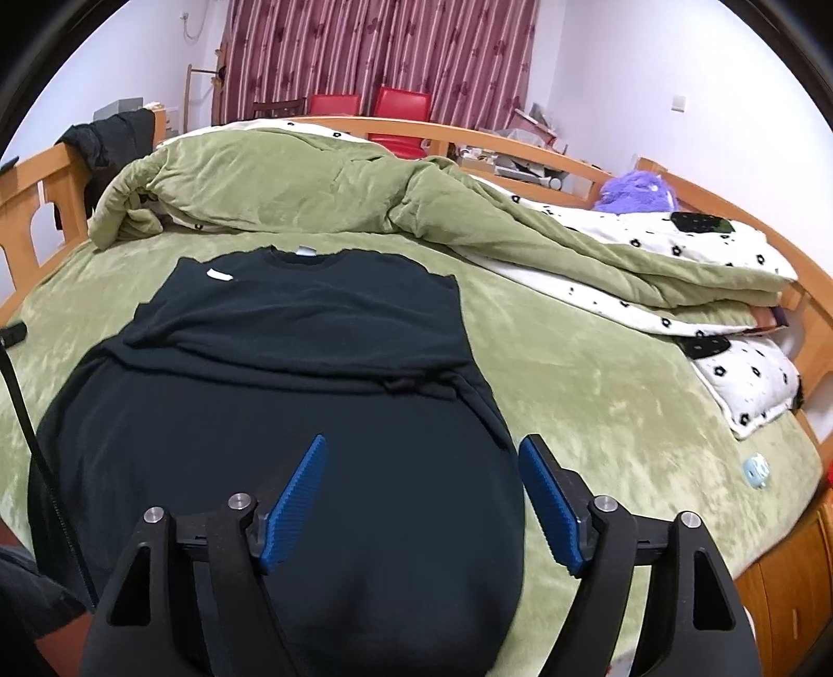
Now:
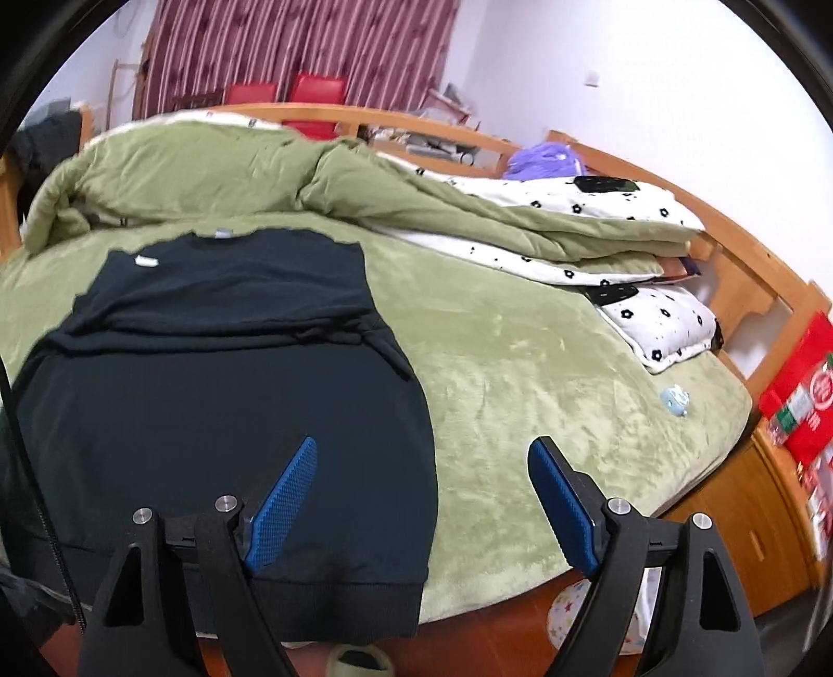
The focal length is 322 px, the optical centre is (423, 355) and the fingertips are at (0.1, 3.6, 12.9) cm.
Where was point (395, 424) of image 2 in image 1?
[487, 502]
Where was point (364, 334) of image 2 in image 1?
[460, 390]
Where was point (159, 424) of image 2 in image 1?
[221, 468]
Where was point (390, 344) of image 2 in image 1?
[488, 405]
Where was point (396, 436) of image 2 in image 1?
[488, 515]
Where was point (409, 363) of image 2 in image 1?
[507, 428]
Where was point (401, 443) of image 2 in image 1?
[491, 524]
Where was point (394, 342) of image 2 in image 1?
[492, 402]
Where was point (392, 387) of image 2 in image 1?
[487, 457]
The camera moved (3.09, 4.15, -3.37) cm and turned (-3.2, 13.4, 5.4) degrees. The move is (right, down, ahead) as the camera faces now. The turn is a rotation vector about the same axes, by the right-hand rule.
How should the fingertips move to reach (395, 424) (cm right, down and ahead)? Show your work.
Match in image 1: (487, 502)
Lens distortion: too large to triangulate
Estimated depth: about 29.3 cm
Right of the camera = (x - centre x) * depth / focal length = (395 - 423) * 29.3 / 322 = -2.5 cm
Down from the camera = (y - centre y) * depth / focal length = (424 - 355) * 29.3 / 322 = 6.3 cm
From the fingertips = (right, down, depth) - fingertips = (-2.5, 6.3, 29.3) - (0.1, 3.6, 12.9) = (-2.6, 2.7, 16.4) cm
If I closed now, would that point be between the fingertips? no
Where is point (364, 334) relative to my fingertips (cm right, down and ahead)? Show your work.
Match in image 1: (460, 390)
Lens distortion: small
Without the rotation = (460, 390) rotated by (3.2, -13.4, -5.4) degrees = (387, 372)
Parallax in y = 372 - 334 = 38 px
Pixels from centre = 372 - 355 = 17 px
Depth = (focal length * move down - pixels from centre * move ahead) / parallax = (322 * 4.15 - 17 * (-3.37)) / 38 = (1336.3 - (-57.29)) / 38 = 1393.59 / 38 = 36.7 cm
Right of the camera = (x - centre x) * depth / focal length = (364 - 423) * 36.7 / 322 = -6.7 cm
Down from the camera = (y - centre y) * depth / focal length = (334 - 355) * 36.7 / 322 = -2.4 cm
From the fingertips = (right, down, depth) - fingertips = (-6.7, -2.4, 36.7) - (0.1, 3.6, 12.9) = (-6.8, -6.0, 23.8) cm
If I closed now, would that point be between the fingertips? no
